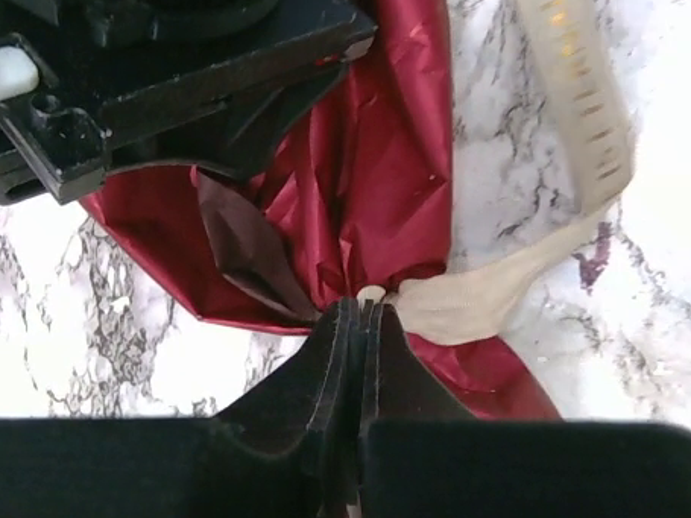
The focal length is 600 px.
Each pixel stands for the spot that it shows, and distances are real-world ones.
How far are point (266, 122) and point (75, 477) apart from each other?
6.80 inches

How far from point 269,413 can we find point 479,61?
0.189m

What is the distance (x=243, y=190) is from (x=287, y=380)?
0.143m

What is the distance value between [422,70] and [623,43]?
0.315ft

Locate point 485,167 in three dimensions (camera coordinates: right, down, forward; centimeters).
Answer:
(5.5, -3.6, 23.2)

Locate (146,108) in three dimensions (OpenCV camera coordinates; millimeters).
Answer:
(-38, -29, 117)

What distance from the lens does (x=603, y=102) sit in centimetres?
21.9

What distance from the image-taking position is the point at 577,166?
0.734 feet

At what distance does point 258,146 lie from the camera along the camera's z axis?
206 millimetres

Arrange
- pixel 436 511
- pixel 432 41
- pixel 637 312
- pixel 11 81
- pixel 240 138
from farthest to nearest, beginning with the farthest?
pixel 637 312 → pixel 240 138 → pixel 432 41 → pixel 11 81 → pixel 436 511

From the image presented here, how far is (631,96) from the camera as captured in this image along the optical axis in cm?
21.9

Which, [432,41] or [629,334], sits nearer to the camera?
[432,41]

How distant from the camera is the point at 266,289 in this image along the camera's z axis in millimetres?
231

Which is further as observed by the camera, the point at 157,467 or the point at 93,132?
the point at 93,132

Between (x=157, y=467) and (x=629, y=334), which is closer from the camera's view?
(x=157, y=467)

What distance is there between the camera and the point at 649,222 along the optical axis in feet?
0.726

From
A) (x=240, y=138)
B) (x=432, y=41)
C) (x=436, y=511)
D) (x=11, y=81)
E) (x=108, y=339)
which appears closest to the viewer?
(x=436, y=511)

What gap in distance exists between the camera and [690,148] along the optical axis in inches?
8.51

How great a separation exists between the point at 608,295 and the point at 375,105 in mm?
117

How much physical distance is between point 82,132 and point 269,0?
0.049 m

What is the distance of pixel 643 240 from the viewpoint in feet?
0.729

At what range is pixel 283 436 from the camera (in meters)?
0.070

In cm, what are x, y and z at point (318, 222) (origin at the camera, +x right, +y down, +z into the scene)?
(-0.9, -1.2, 20.3)
